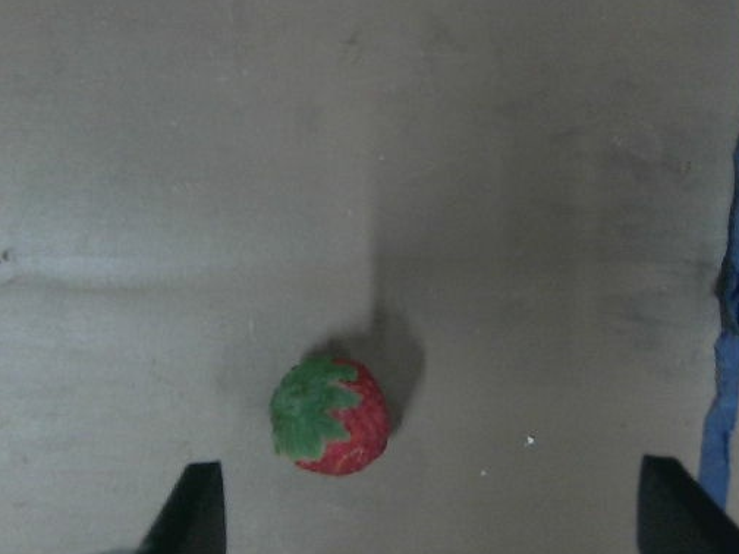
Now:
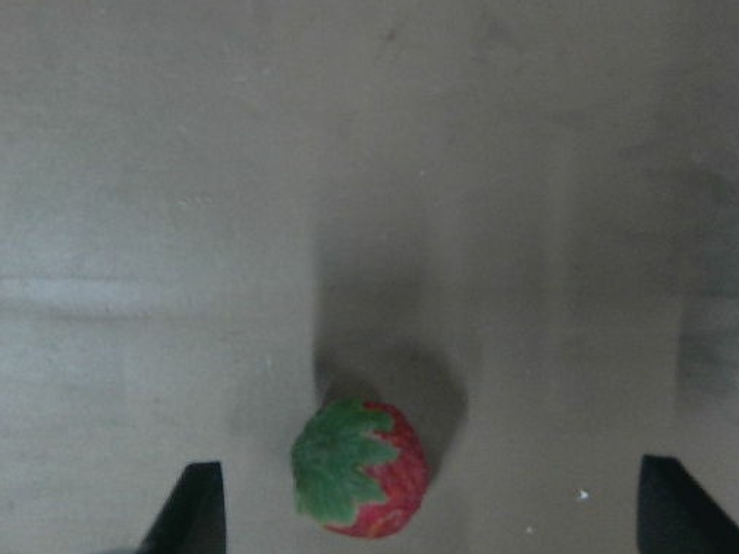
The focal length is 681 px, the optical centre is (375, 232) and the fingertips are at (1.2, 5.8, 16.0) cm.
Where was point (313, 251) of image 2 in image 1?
[288, 228]
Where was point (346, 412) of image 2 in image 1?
[317, 365]
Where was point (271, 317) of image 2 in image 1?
[253, 286]
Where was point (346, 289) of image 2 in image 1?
[317, 260]
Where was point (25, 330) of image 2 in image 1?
[37, 302]
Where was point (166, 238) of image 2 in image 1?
[160, 218]
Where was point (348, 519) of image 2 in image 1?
[316, 455]
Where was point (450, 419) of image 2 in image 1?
[411, 374]
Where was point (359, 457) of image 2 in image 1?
[327, 402]
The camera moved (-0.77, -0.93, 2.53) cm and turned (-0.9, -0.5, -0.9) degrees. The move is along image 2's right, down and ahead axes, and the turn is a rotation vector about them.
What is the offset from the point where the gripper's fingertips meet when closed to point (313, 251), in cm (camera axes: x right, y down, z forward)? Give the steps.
In image 1: (288, 228)
Lens distortion: small
With the camera's turn undone = (288, 228) rotated by (0.9, 0.5, 0.9) degrees = (294, 216)
Shift in y = 216 - 251 = -35 px
Pixels from centre = 216 - 232 = -16 px
Depth = (focal length × move down - pixels from centre × move ahead) / shift = (681 × (-0.93) - (-16) × 2.53) / (-35) = (-633.33 - (-40.48)) / (-35) = -592.85 / (-35) = 16.9 cm
Right of the camera = (x - centre x) × depth / focal length = (313 - 375) × 16.9 / 681 = -1.5 cm
Down from the camera = (y - centre y) × depth / focal length = (251 - 232) × 16.9 / 681 = 0.5 cm
Offset = (right, down, depth) - fingertips = (-1.5, 0.5, 16.9) - (1.2, 5.8, 16.0) = (-2.7, -5.3, 0.9) cm
Between the fingers? no
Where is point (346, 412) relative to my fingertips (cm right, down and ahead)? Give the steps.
In image 1: (317, 365)
Lens distortion: small
With the camera's turn undone = (317, 365) rotated by (0.9, 0.5, 0.9) degrees = (321, 353)
Shift in y = 353 - 412 = -59 px
Pixels from centre = 353 - 232 = 121 px
Depth = (focal length × move down - pixels from centre × move ahead) / shift = (681 × (-0.93) - 121 × 2.53) / (-59) = (-633.33 - 306.13) / (-59) = -939.46 / (-59) = 15.9 cm
Right of the camera = (x - centre x) × depth / focal length = (346 - 375) × 15.9 / 681 = -0.7 cm
Down from the camera = (y - centre y) × depth / focal length = (412 - 232) × 15.9 / 681 = 4.2 cm
Offset = (right, down, depth) - fingertips = (-0.7, 4.2, 15.9) - (1.2, 5.8, 16.0) = (-1.9, -1.6, -0.1) cm
Between the fingers? maybe
